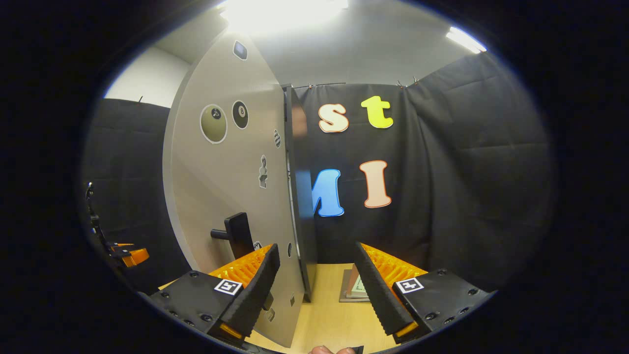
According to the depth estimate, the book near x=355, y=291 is 45.4 centimetres from the camera.
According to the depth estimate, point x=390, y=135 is 89.2 centimetres from the camera.
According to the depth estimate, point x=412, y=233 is 80.6 centimetres from the camera.
